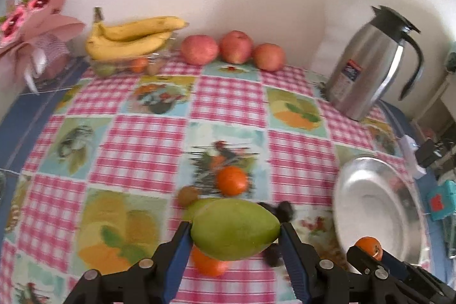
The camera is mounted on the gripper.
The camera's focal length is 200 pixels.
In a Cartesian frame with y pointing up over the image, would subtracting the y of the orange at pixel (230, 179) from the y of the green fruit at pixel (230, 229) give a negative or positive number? Negative
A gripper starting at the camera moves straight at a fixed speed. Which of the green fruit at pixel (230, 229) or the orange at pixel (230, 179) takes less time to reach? The green fruit
